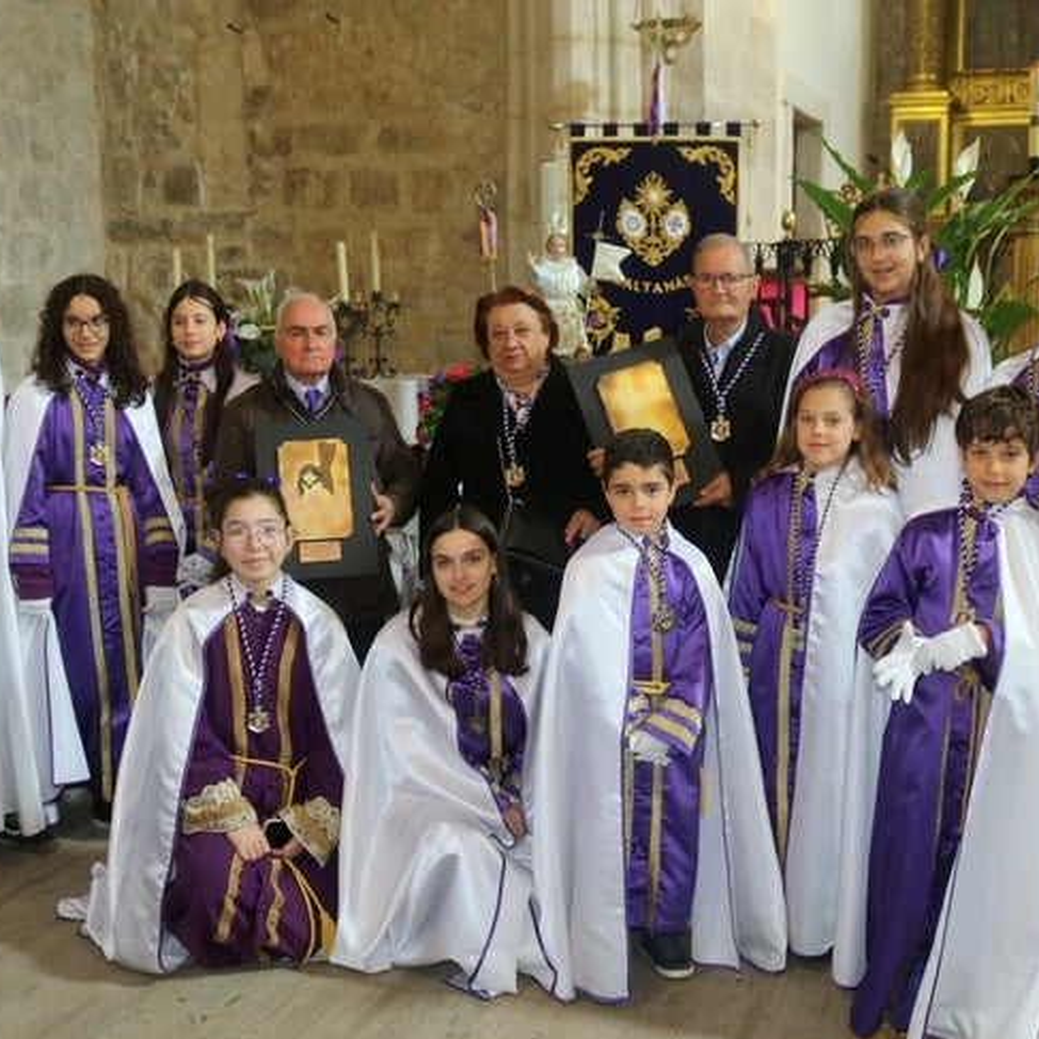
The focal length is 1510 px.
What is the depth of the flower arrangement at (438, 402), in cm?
524.6
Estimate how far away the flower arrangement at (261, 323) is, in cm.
560.2
